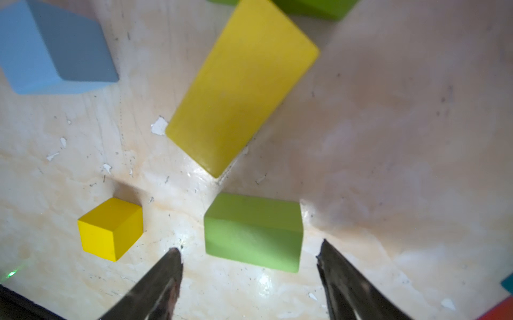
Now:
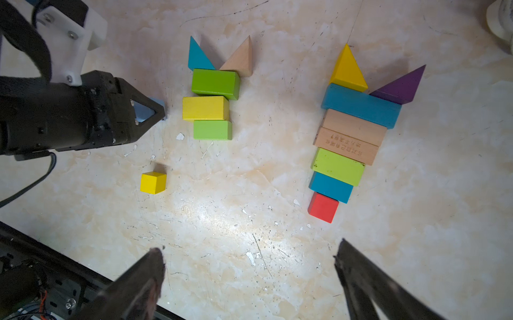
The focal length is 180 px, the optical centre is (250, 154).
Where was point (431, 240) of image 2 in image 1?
out of view
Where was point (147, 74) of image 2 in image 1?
out of view
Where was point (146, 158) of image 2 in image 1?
[93, 168]
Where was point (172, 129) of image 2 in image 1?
[138, 106]
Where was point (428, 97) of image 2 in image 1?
out of view
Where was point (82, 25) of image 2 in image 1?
moved
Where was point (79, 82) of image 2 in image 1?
out of view
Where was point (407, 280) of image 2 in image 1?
out of view
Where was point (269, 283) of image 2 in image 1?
out of view
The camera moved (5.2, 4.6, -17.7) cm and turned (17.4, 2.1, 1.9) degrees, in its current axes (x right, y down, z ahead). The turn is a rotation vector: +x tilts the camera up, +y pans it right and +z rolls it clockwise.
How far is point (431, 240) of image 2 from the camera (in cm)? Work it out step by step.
In image 1: out of view, so can't triangulate
Estimated depth ≈ 23.6 cm
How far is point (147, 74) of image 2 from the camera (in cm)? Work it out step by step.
In image 1: out of view, so can't triangulate
Estimated depth ≈ 29.0 cm
